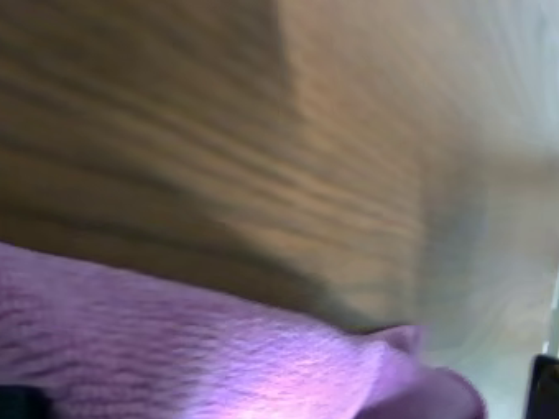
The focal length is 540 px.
Relative to the gripper, the lilac cloth at (206, 386) is on the left.
The approach-axis offset between the TCP and the lilac cloth at (206, 386) is 10 millimeters.
